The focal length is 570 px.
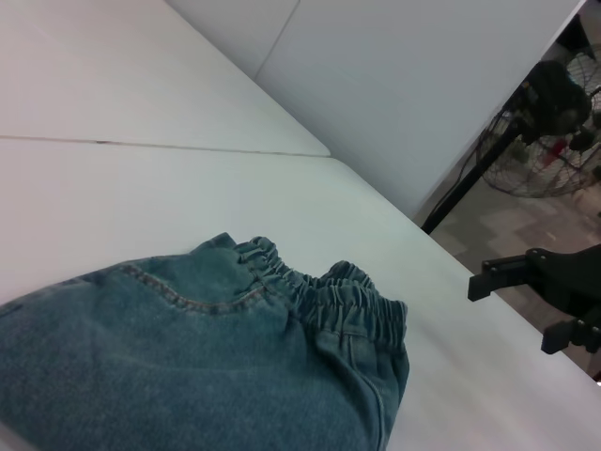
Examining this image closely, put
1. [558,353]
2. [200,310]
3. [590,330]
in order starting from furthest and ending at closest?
[558,353], [590,330], [200,310]

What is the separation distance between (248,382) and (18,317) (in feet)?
0.457

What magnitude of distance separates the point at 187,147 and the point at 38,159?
0.199 metres

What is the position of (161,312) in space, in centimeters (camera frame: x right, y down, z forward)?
(-8.6, 5.5, 37.8)

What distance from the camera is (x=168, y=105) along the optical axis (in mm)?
691

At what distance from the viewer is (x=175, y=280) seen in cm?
41.0

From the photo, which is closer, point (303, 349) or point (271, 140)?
point (303, 349)

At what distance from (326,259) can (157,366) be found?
283 millimetres

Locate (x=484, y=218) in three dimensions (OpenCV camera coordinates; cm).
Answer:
(115.9, -6.2, 349.5)

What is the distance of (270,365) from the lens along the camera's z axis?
1.289 ft

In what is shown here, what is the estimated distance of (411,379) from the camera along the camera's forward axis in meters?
0.501

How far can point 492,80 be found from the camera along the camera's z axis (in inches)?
32.72

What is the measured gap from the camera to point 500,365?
63.0 centimetres

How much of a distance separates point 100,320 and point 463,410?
12.91 inches

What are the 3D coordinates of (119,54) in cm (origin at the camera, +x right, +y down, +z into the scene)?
(-22.2, -22.4, 73.8)

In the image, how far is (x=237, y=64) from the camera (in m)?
1.027

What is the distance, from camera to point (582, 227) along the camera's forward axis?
160.83 inches

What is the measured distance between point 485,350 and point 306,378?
0.311 m

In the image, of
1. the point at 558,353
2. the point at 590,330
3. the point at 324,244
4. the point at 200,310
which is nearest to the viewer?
the point at 200,310

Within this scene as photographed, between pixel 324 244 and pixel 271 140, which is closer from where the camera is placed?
pixel 324 244

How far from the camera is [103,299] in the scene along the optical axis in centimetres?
36.2

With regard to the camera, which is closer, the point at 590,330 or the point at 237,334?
the point at 237,334
